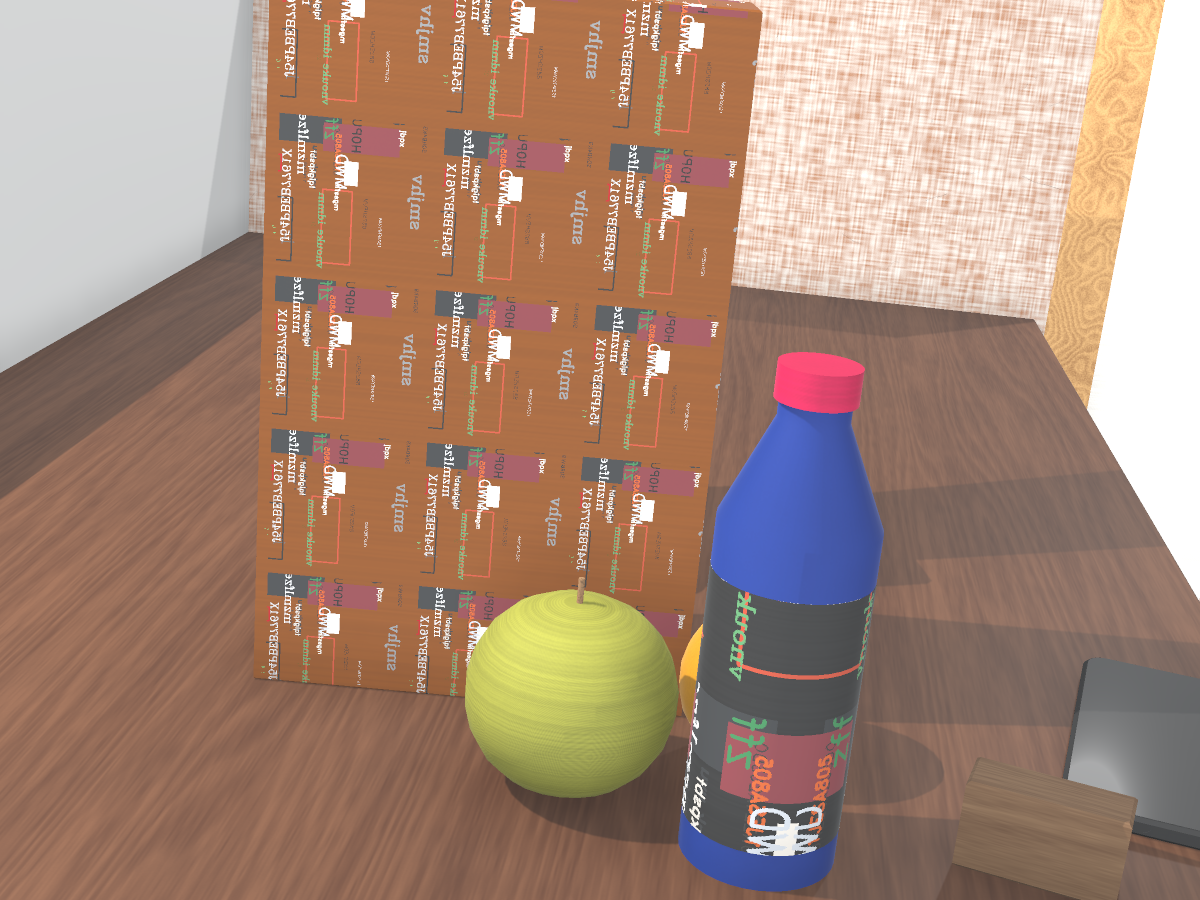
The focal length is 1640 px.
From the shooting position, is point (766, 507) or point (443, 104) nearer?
point (766, 507)

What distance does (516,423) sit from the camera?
0.680m

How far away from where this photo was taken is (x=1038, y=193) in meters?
1.505

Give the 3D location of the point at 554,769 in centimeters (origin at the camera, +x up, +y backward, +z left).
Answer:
(-12.0, -61.5, 1.7)

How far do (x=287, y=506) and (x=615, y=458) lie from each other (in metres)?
0.140

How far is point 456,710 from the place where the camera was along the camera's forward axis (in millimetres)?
709

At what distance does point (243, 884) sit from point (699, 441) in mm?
251

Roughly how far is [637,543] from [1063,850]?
209 millimetres

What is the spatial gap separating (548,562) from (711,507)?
29.3 centimetres

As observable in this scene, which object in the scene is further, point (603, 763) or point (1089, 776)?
point (1089, 776)

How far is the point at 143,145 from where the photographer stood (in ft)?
4.292

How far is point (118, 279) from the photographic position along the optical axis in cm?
129.0

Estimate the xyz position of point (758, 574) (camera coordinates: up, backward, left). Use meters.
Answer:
(-0.043, -0.563, -0.054)

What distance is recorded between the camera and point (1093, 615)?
2.860 ft

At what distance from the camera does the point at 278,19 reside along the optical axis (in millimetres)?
630

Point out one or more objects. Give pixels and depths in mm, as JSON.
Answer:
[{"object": "block", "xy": [1044, 831], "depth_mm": 607}]

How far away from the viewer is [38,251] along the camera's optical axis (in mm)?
1141

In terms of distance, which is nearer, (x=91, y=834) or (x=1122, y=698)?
(x=91, y=834)
